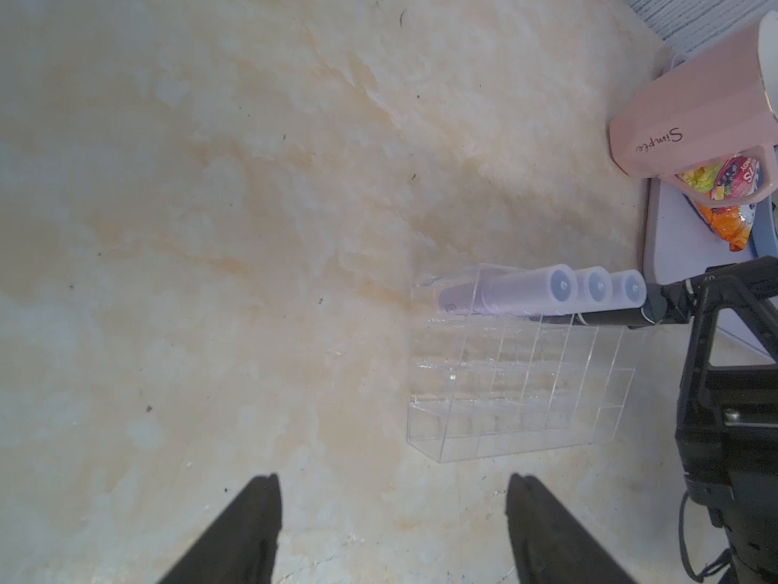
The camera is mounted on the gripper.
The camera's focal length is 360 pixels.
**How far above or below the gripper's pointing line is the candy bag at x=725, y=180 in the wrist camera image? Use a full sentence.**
The up/down move of the end effector in its own frame that lines it up with the candy bag at x=725, y=180 is 0.019 meters up.

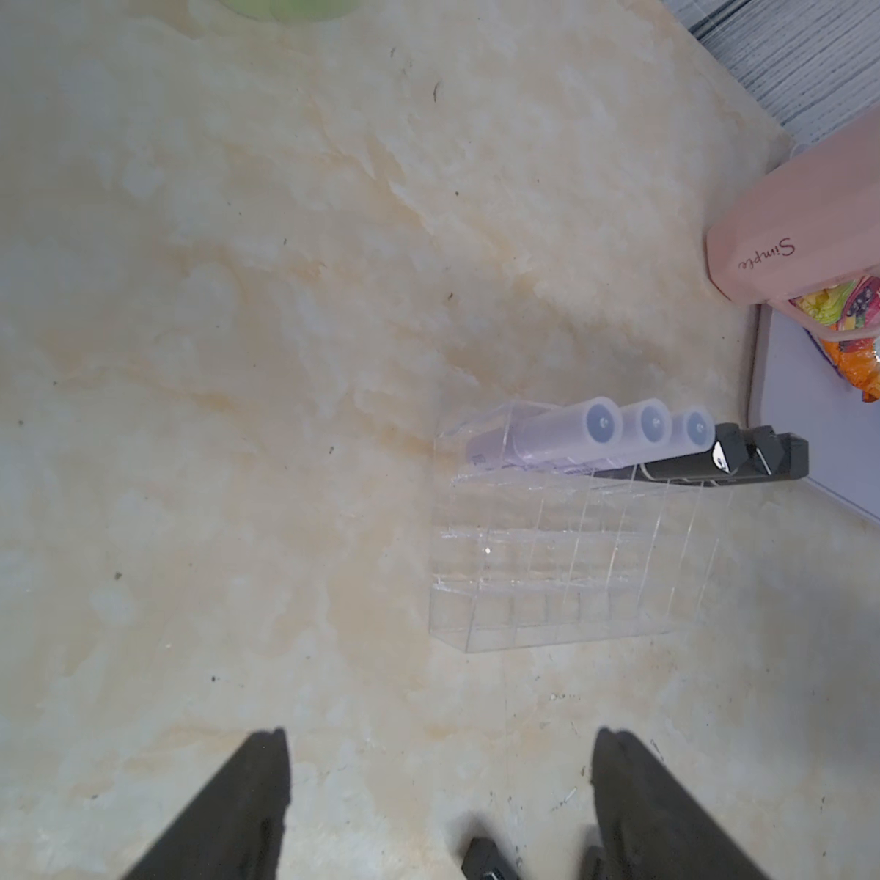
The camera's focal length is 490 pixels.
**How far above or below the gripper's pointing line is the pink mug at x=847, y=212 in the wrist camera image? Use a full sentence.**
The up/down move of the end effector in its own frame that lines it up with the pink mug at x=847, y=212 is 0.083 meters up.

